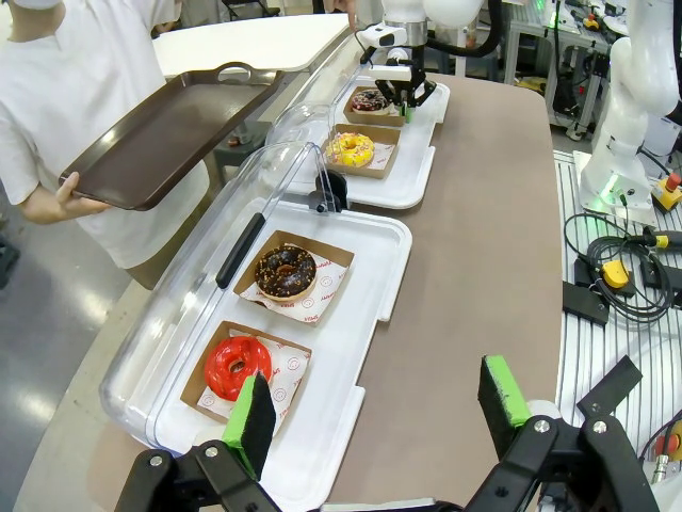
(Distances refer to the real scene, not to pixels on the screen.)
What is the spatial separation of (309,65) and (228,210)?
3.106 feet

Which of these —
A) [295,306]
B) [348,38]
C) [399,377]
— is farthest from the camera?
[348,38]

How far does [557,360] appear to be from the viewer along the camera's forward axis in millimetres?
469

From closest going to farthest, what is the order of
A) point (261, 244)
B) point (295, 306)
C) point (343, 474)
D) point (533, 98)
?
point (343, 474) < point (295, 306) < point (261, 244) < point (533, 98)

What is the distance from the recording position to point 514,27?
5.414ft

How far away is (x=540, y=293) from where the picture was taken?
53.3 centimetres

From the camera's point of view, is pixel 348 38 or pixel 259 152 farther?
pixel 348 38

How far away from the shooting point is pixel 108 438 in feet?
1.495

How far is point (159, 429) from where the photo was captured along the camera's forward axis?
1.462 ft

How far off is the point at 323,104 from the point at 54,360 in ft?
6.108

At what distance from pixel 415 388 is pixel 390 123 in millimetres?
565

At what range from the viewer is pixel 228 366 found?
18.78 inches

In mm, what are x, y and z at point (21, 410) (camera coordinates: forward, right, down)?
(1358, -1599, 752)

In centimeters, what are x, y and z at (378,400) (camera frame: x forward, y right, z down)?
(46.9, 5.0, 17.8)

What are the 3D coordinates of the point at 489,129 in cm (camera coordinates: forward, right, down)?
(78.5, 33.5, -29.2)

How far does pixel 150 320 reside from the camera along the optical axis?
37.4 centimetres

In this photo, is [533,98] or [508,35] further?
[508,35]

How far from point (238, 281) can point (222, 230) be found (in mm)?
185

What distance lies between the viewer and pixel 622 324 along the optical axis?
61.9cm

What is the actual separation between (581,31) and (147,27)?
2178 mm

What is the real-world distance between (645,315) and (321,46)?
1239mm

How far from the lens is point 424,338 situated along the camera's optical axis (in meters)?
0.515

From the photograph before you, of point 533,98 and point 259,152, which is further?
point 533,98
